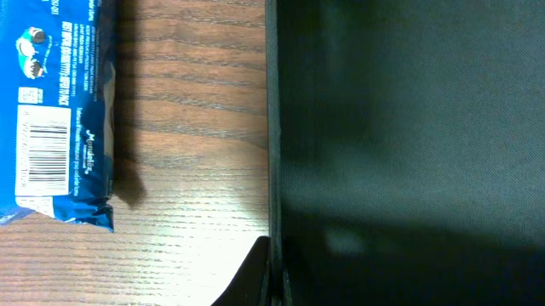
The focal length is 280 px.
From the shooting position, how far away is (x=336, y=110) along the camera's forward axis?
0.14 meters

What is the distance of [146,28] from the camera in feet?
0.48

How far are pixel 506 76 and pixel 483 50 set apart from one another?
17 millimetres

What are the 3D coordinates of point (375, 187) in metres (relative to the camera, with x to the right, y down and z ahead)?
(0.052, 0.018, 0.142)

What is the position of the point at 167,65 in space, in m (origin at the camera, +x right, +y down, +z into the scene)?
(-0.058, -0.048, 0.148)

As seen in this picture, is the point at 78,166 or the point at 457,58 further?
the point at 457,58

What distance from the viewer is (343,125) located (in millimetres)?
140

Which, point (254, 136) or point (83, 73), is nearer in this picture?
point (83, 73)

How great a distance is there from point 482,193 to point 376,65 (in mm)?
85

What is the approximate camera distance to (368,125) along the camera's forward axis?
0.14 meters

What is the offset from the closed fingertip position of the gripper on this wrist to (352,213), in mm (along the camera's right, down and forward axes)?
(41, -2, 47)

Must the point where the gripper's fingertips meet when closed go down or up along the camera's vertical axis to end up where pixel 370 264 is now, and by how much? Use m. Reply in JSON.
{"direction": "down", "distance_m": 0.025}

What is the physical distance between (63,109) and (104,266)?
3.57 inches

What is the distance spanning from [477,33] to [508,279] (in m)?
0.13

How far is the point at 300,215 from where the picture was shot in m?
0.14

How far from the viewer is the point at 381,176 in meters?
0.14

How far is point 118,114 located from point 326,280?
0.14 metres

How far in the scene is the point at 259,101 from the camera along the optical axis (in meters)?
0.15

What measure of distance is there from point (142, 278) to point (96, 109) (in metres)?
0.09

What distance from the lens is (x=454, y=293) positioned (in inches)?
5.66

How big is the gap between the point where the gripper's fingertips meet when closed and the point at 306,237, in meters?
0.05

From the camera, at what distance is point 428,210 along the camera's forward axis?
142mm

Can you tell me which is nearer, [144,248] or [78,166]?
[78,166]

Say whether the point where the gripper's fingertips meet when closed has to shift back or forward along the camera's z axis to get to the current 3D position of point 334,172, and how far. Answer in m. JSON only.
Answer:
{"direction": "forward", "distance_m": 0.046}

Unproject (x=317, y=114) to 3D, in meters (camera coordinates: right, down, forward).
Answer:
(0.022, -0.020, 0.140)
